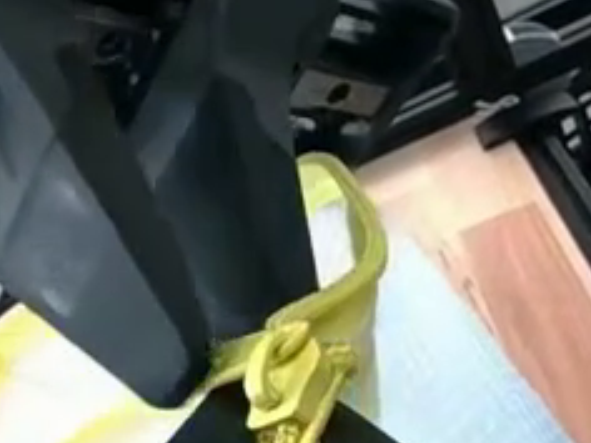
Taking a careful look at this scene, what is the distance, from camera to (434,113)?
21.91 inches

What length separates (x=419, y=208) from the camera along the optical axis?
51.3cm

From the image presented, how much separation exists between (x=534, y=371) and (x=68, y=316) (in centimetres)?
31.8

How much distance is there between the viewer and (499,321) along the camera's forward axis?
0.418 metres

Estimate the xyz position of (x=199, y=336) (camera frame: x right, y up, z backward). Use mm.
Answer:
(-13, -15, -103)

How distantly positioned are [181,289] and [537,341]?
32.5cm

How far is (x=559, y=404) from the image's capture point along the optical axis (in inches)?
14.47

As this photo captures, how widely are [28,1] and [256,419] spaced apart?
0.070 meters

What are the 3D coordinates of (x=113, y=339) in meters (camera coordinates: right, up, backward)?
(-0.024, -0.015, -0.103)

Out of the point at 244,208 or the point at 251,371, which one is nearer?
the point at 251,371

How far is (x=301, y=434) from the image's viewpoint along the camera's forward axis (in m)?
0.085

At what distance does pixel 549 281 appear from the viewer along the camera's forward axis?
0.423 meters

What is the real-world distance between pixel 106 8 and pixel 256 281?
7.1 centimetres

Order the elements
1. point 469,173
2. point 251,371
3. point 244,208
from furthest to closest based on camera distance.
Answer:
point 469,173 → point 244,208 → point 251,371

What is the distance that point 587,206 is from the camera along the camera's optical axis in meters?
0.450

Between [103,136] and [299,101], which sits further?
[299,101]

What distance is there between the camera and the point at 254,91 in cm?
14.2

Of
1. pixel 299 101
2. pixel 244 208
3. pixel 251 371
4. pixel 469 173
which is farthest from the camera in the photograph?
pixel 469 173

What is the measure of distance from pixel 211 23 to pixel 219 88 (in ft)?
0.046

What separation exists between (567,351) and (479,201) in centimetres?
13.1

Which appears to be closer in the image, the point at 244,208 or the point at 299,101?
the point at 244,208

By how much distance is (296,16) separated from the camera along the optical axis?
154 mm

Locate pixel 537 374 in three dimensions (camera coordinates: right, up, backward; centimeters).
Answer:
(11.0, -7.1, -38.4)
